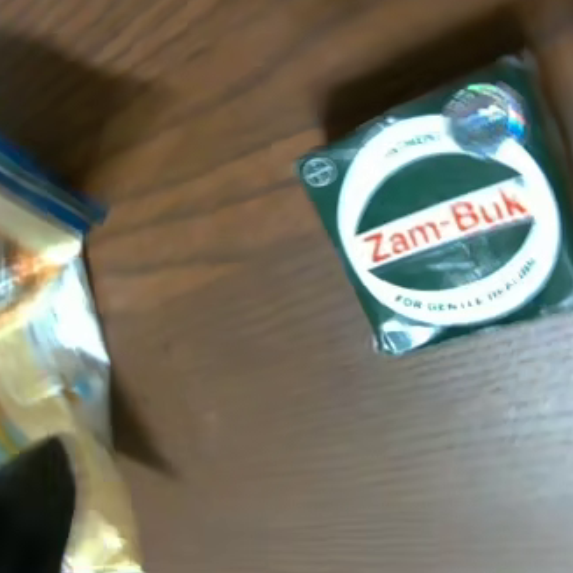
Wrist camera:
Please report the up or down distance, in the wrist camera image, between the gripper's pointing line and the dark green Zam-Buk box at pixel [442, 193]. A rough figure will do.
3 cm up.
With respect to the gripper, is the dark green Zam-Buk box located on the left or on the right?
Right.
if the hand moves 13 cm straight ahead, does it still fall short of the dark green Zam-Buk box
No.
